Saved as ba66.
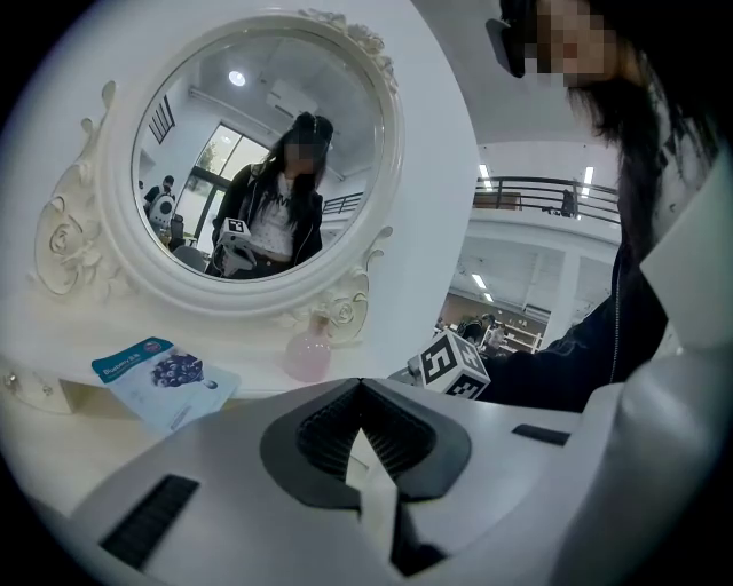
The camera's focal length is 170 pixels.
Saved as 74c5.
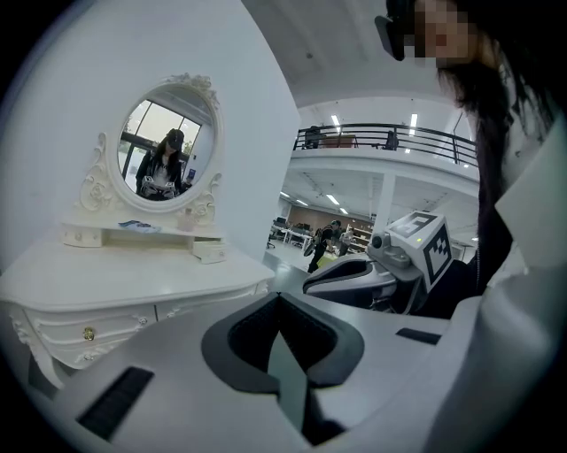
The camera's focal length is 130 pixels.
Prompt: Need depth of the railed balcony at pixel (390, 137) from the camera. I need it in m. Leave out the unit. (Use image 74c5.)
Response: 2.191

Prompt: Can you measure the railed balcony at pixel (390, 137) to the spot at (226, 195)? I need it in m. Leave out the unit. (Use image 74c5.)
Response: 3.633

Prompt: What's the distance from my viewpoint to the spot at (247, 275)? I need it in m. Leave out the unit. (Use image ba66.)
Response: 0.253

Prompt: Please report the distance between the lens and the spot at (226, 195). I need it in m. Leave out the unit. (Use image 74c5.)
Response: 0.737

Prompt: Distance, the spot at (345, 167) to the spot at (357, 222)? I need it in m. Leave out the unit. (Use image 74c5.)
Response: 3.144

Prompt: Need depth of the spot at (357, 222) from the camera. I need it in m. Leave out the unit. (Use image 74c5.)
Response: 4.896

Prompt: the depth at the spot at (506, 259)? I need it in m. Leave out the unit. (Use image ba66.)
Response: 2.714

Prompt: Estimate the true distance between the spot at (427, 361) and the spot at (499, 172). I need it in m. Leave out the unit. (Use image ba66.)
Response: 5.670

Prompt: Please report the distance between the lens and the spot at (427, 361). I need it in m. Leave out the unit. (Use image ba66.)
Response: 0.221

